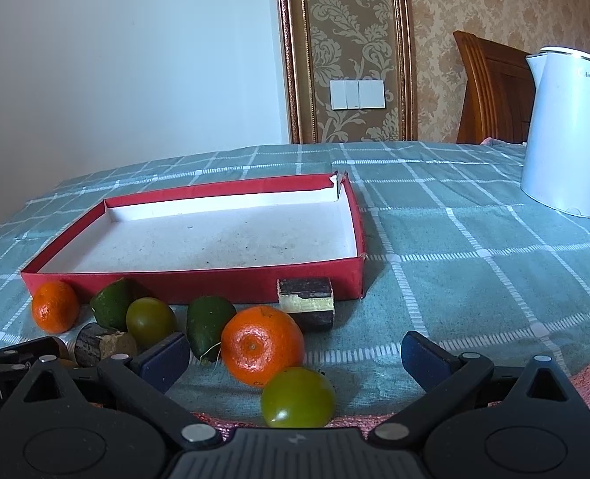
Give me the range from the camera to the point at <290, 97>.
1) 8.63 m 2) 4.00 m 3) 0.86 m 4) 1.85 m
3
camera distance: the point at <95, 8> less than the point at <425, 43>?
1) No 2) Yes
2
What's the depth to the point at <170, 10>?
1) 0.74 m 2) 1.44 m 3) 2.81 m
1
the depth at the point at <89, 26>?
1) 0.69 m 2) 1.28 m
1
